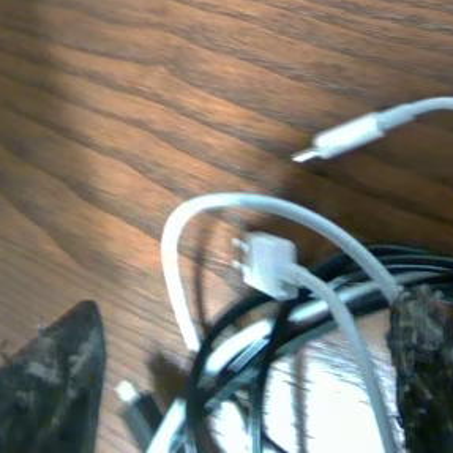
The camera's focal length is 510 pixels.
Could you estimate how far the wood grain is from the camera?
0.186 m
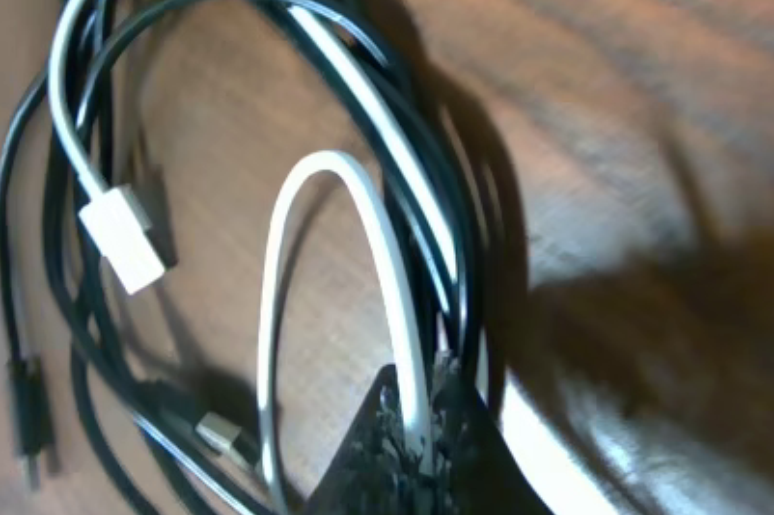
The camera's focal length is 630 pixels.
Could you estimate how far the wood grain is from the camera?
0.087 m
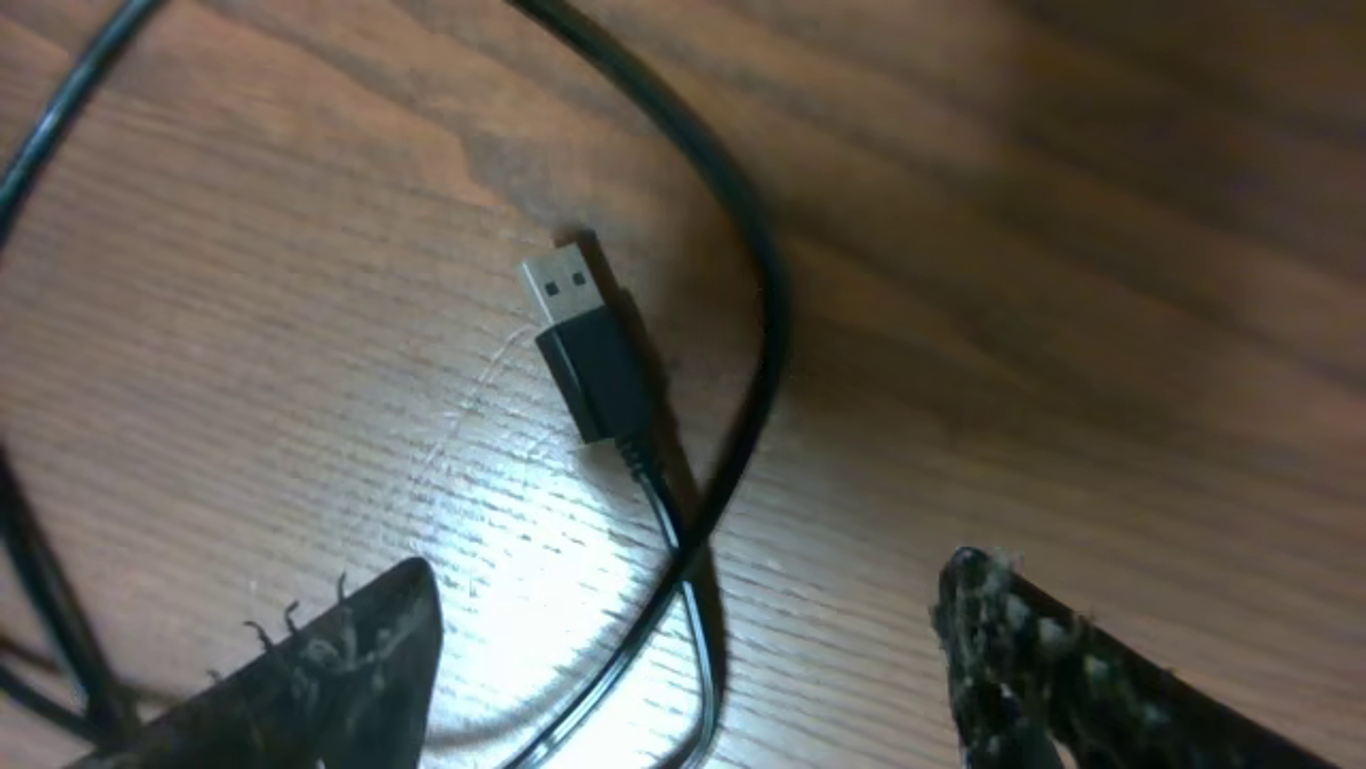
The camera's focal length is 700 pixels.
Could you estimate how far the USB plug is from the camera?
0.118 m
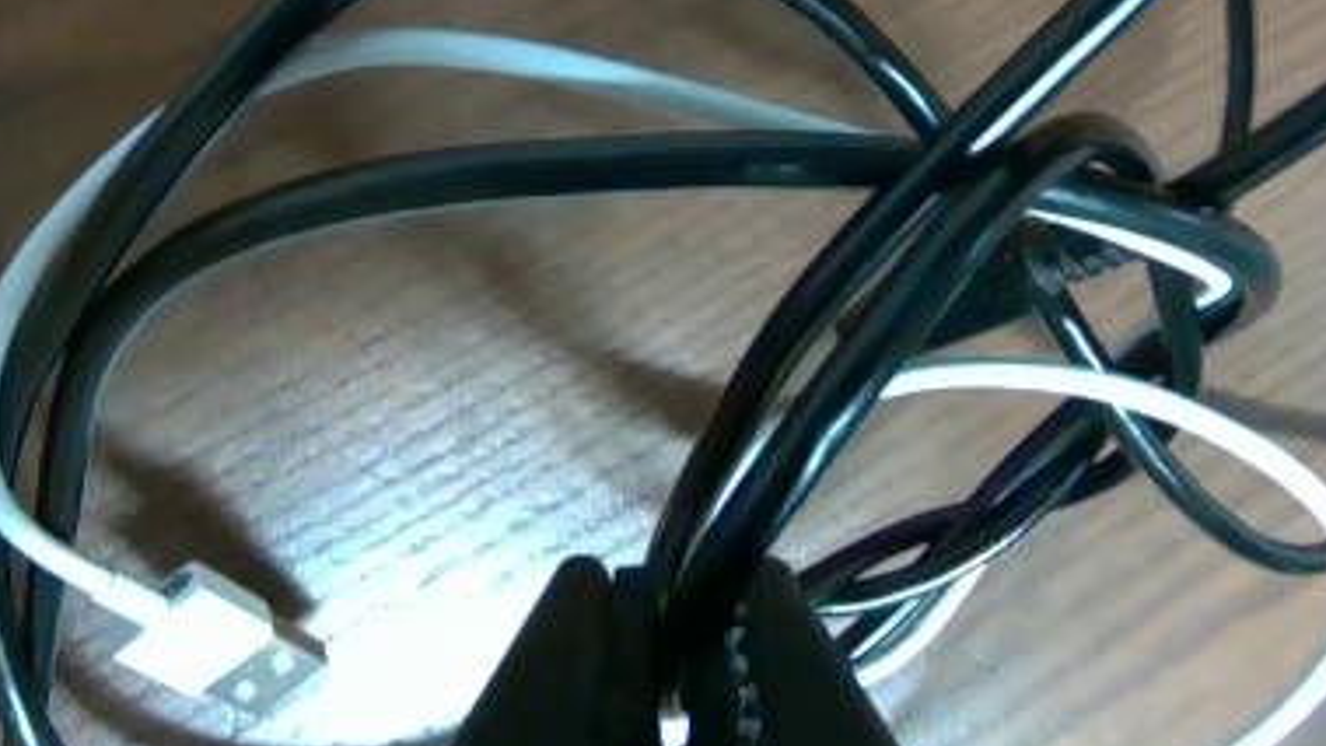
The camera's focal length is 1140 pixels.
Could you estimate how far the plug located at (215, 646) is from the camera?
0.150 m
